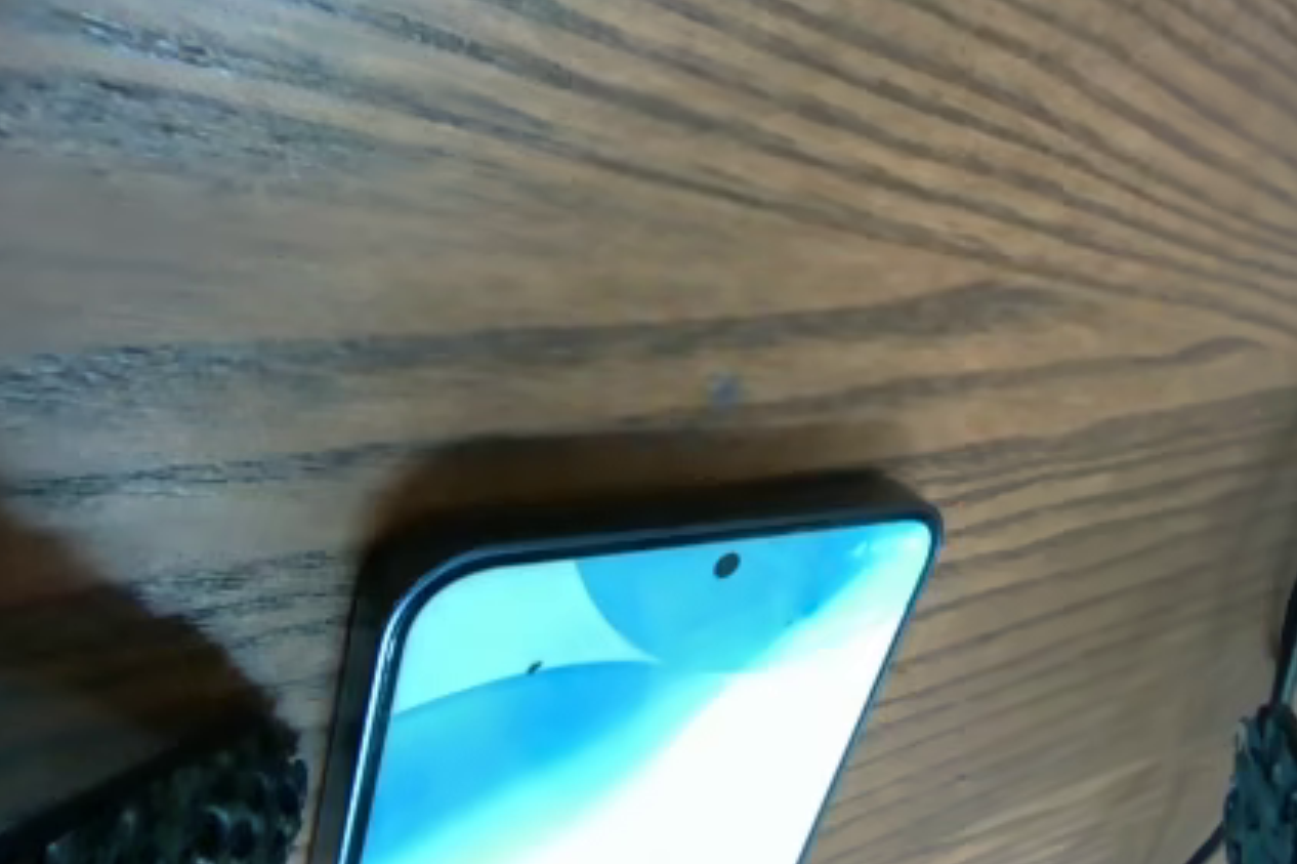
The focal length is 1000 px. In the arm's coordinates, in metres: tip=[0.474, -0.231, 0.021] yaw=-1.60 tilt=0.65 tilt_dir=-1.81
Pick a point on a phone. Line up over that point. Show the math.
Phone: pixel (616, 693)
Where the gripper would land: (646, 637)
Error right in the picture ≈ -0.004 m
Error up in the picture ≈ -0.006 m
Picture right, in the arm's axes = (cos(yaw), sin(yaw)) = (cos(-1.60), sin(-1.60)) = (-0.029, -1.000)
Picture up, in the arm's axes = (-sin(yaw), cos(yaw)) = (1.000, -0.029)
Move = error right × picture right + error up × picture up = -0.004 × (-0.029, -1.000) + (-0.006) × (1.000, -0.029) = (-0.006, 0.004) m
Goal = tip + move = (0.474, -0.231) + (-0.006, 0.004) = (0.468, -0.227) m
Distance to move = √((-0.006)² + 0.004²) = 0.007 m
Lined up before the move (within 0.02 m)? 0.007 < 0.02, so yes
